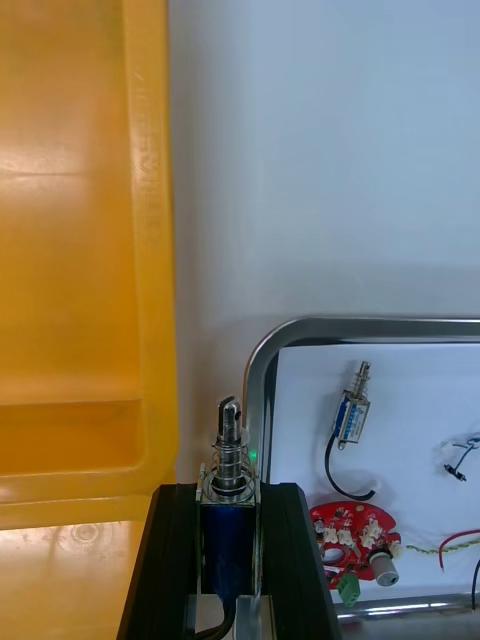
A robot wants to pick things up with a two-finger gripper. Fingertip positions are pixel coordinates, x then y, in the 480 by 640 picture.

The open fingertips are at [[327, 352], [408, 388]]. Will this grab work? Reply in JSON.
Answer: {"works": false, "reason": "slips"}

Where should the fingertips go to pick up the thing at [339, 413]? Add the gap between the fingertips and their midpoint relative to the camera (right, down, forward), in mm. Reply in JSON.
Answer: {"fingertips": [[320, 407], [370, 422]], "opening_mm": 38, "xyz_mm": [77, 70, 262]}

